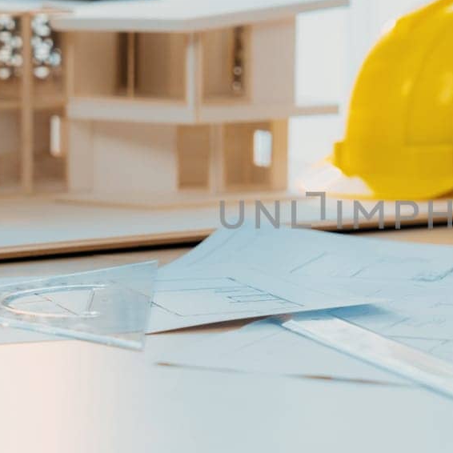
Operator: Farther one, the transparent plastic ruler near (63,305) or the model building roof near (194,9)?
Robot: model building roof
